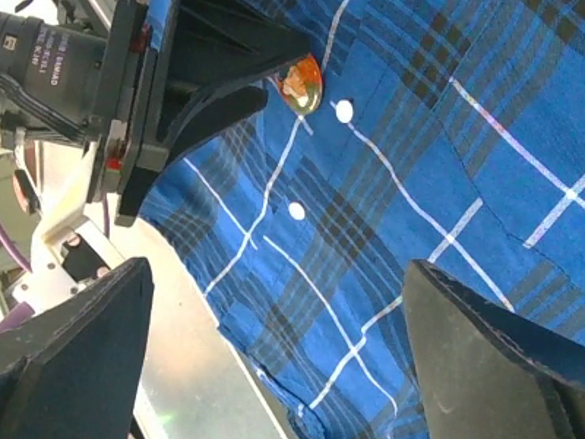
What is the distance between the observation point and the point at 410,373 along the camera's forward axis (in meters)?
0.312

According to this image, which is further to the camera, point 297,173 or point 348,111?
point 297,173

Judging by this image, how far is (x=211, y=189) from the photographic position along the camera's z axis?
0.461m

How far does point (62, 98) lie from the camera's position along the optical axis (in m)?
0.258

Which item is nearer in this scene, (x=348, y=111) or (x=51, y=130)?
(x=51, y=130)

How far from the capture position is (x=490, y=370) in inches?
3.48

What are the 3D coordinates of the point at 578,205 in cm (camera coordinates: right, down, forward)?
(11.2, -0.6, 22.5)

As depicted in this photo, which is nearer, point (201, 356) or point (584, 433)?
point (584, 433)

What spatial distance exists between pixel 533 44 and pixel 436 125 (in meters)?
0.060

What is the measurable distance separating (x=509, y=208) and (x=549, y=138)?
3.7cm

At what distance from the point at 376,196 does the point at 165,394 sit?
0.515m

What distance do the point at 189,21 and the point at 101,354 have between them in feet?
0.681

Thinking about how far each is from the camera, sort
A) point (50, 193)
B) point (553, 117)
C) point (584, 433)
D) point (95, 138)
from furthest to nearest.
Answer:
point (50, 193) > point (95, 138) > point (553, 117) > point (584, 433)

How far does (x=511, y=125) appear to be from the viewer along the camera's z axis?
23.8 centimetres

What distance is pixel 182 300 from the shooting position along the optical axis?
59.7 centimetres

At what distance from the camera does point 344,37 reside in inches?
11.80

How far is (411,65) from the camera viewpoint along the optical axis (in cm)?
27.1

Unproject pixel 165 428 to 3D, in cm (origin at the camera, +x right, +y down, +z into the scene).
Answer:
(-17.0, 27.9, 77.7)

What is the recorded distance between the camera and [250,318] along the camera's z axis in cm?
47.0

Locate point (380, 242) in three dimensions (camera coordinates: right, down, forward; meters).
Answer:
(0.050, 0.013, 0.329)

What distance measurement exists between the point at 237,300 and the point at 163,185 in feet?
0.371

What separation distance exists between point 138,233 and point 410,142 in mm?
432

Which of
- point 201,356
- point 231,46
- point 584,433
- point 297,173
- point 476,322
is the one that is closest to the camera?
point 584,433
